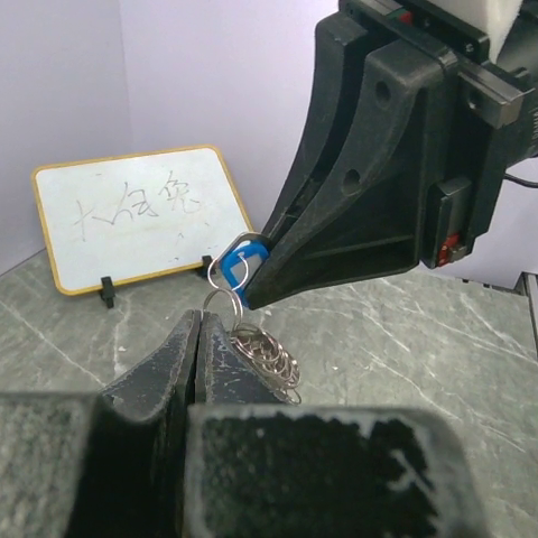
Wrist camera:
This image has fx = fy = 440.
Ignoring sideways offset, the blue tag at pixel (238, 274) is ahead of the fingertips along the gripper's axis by 48 mm.
